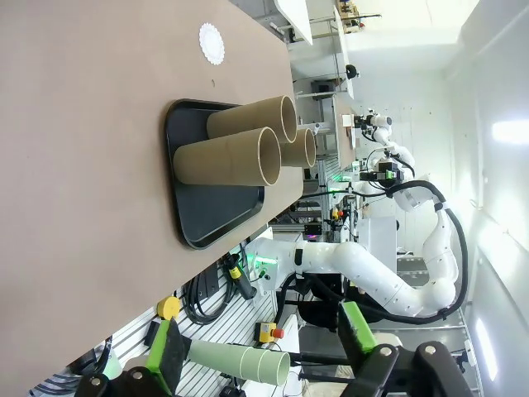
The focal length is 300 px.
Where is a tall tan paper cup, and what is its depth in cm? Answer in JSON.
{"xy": [274, 113], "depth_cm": 48.4}
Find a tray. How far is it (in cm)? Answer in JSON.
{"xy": [208, 211], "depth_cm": 55.6}
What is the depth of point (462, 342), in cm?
312.2
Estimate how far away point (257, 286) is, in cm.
109.6
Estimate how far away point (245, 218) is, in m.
0.68
